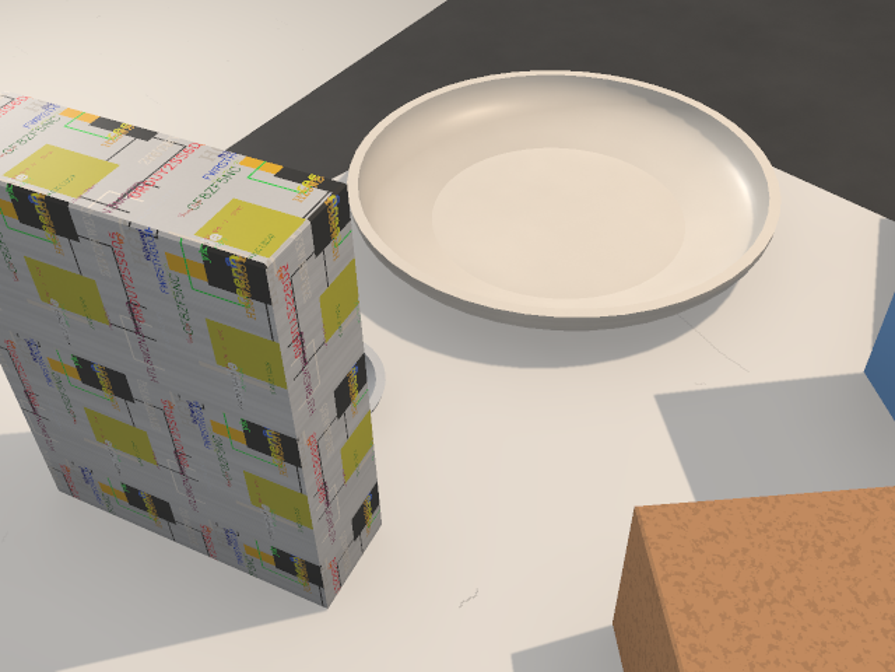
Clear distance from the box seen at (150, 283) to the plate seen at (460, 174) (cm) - 9 cm
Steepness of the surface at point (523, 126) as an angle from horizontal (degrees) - 21 deg
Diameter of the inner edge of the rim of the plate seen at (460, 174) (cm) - 18 cm
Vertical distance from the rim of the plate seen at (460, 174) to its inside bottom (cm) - 2 cm
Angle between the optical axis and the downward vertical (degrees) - 47 deg
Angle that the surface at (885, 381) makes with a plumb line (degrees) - 0 deg
